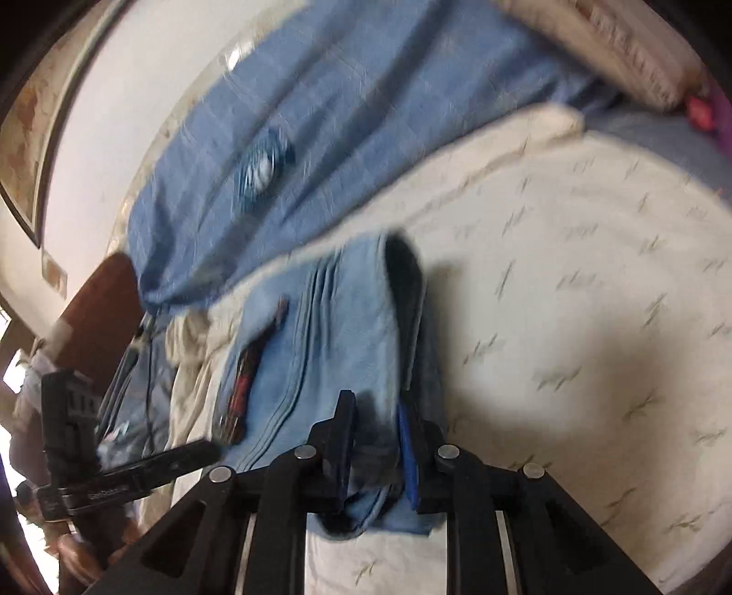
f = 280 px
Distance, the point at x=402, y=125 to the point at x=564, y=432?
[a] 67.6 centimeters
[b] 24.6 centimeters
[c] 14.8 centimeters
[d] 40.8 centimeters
d

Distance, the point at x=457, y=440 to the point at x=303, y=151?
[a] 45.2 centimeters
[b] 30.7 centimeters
a

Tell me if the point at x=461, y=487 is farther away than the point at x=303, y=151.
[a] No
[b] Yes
a

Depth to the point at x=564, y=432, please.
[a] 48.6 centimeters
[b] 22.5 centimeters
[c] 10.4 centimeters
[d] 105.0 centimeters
c

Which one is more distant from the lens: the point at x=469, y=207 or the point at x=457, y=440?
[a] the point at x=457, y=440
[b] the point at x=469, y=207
b

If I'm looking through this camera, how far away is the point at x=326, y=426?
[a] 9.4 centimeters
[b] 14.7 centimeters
a

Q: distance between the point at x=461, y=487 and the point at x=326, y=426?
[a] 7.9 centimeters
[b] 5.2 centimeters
b

